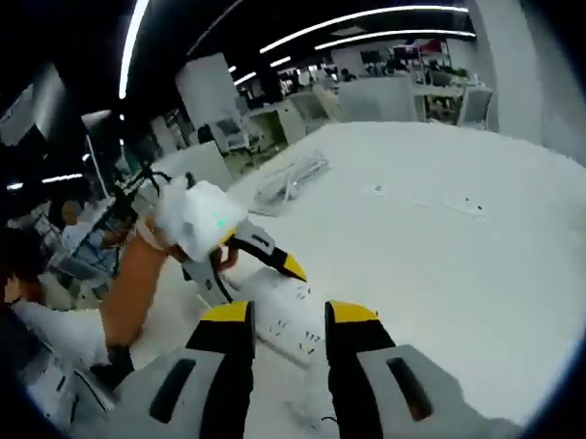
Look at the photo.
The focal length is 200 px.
Input: Camera distance of the surface at (353, 47)?
Output: 319.2 centimetres
Input: Report the depth value at the surface at (177, 231).
Output: 16.0 centimetres
Input: Depth reading at the surface at (420, 242)?
Output: 22.7 centimetres
Input: From the camera, how far is the surface at (207, 158)?
Output: 191.4 centimetres
